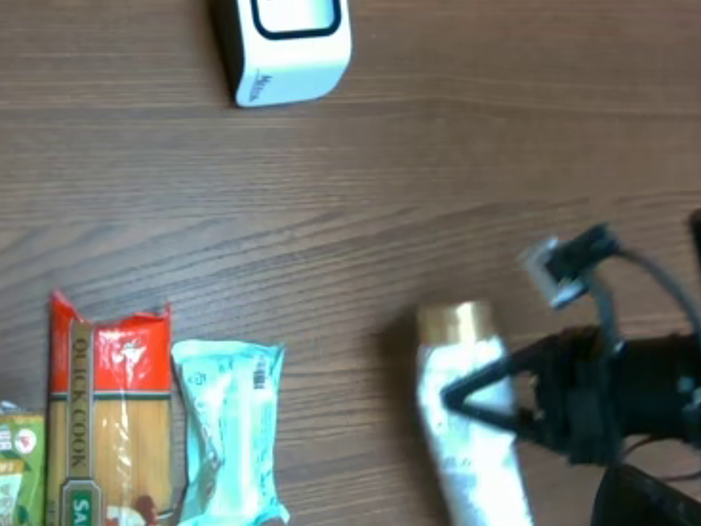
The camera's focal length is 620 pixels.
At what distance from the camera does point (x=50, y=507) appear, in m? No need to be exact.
That's 0.35 meters.
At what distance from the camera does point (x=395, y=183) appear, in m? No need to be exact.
That's 0.55 meters.
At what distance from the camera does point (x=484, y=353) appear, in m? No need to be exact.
That's 0.44 meters.
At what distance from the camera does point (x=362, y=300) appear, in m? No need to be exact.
That's 0.51 meters.
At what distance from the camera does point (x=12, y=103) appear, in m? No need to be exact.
That's 0.42 meters.
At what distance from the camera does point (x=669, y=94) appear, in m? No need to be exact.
That's 0.73 meters.
